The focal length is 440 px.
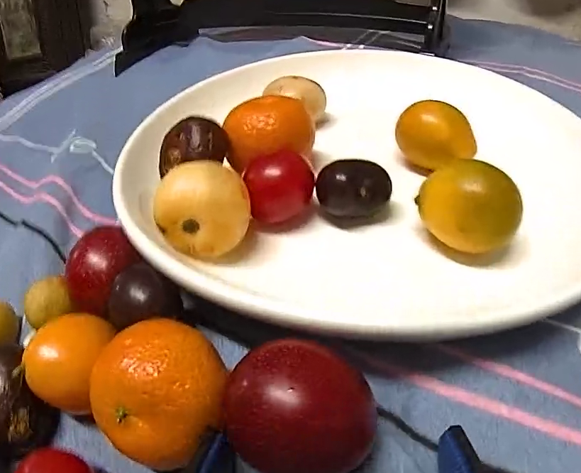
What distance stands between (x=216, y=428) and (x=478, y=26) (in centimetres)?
53.4

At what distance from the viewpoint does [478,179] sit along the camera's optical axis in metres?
0.15

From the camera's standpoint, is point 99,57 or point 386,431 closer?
point 386,431

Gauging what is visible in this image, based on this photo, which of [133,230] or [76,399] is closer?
[76,399]

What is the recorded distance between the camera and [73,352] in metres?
0.13

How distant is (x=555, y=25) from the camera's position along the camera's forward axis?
78.3 cm

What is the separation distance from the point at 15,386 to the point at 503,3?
3.549 ft

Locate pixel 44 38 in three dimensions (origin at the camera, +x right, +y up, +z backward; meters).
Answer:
(-0.864, 0.735, -1.245)

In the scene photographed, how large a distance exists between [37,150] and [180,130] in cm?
20.7

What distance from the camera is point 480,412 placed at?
0.388 feet

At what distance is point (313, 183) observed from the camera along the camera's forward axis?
185 millimetres

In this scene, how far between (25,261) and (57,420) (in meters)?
0.10

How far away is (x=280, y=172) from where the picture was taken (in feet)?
0.59

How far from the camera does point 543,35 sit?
0.44 meters

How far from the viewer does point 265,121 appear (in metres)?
0.20

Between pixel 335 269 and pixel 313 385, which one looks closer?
pixel 313 385

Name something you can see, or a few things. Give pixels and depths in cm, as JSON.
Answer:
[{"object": "dark red plum", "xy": [300, 410], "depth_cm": 9.6}, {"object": "big orange", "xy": [158, 403], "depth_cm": 10.6}]

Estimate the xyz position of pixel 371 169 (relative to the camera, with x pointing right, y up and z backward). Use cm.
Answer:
(3.3, 2.8, -17.7)
